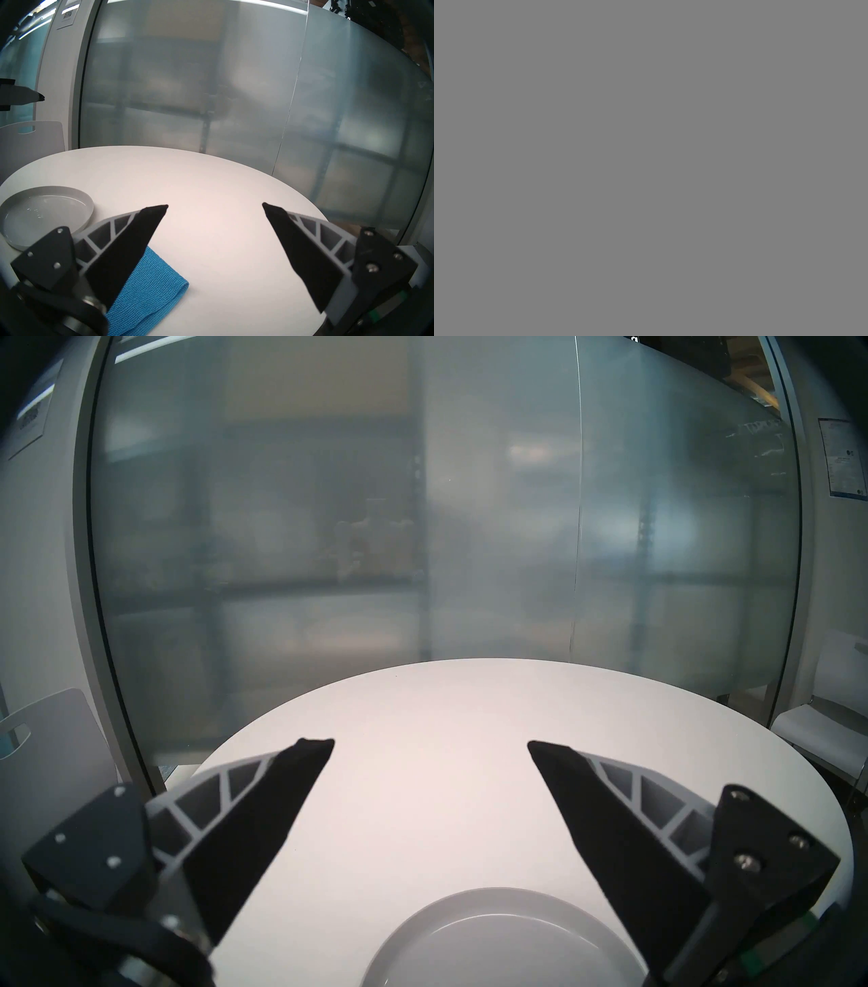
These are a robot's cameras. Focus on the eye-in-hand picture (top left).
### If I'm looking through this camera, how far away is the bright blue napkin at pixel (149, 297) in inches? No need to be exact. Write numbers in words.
six inches

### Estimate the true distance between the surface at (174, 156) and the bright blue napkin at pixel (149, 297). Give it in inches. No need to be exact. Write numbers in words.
twenty-five inches

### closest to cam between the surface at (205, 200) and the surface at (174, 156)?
the surface at (205, 200)

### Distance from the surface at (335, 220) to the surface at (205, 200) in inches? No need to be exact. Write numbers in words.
forty-two inches

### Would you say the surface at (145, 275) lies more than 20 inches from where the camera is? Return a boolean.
false

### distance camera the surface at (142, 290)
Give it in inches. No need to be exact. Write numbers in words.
seven inches

